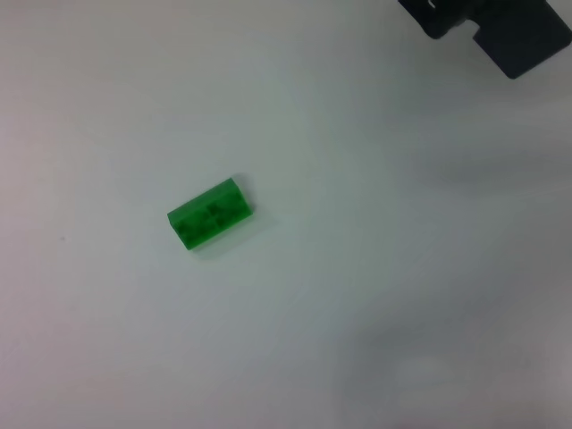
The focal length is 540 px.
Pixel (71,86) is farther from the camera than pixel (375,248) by 4cm.
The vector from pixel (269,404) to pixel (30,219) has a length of 13cm.
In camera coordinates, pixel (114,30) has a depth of 27cm.
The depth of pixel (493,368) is 20cm.
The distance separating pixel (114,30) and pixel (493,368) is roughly 23cm.
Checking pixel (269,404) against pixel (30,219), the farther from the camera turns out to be pixel (30,219).
